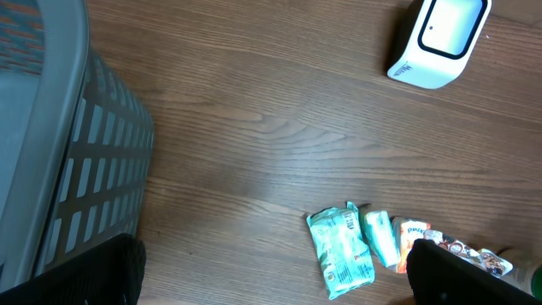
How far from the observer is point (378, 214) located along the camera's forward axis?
36.9 cm

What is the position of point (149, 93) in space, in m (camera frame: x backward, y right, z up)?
(-0.394, -0.173, 0.084)

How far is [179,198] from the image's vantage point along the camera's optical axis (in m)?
0.393

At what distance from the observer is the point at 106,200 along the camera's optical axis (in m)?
0.227

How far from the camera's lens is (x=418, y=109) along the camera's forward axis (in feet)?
1.419

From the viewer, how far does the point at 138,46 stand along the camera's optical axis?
1.296 feet

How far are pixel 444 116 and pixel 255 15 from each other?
1.101 ft

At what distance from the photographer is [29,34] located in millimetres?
287

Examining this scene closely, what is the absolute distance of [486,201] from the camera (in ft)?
1.440

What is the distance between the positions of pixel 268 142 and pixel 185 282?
231 millimetres

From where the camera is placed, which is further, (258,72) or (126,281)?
(258,72)

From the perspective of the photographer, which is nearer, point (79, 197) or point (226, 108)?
point (79, 197)

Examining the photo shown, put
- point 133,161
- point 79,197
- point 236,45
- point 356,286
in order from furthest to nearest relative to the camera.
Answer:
point 236,45 → point 356,286 → point 133,161 → point 79,197

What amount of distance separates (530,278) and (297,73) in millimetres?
437

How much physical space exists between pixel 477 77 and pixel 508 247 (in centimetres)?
27.9

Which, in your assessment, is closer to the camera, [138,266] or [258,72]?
[138,266]

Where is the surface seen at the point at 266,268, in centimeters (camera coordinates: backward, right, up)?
(-40.1, -0.7, -16.8)

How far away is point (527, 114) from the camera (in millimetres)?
451

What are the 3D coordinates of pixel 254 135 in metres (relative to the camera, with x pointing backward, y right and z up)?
(-0.406, -0.024, 0.025)

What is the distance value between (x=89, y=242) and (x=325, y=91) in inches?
13.50

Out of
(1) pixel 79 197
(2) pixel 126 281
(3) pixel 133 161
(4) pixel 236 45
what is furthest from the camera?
(4) pixel 236 45

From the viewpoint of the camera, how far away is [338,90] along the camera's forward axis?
421 mm

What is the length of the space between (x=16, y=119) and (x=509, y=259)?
28.96 inches
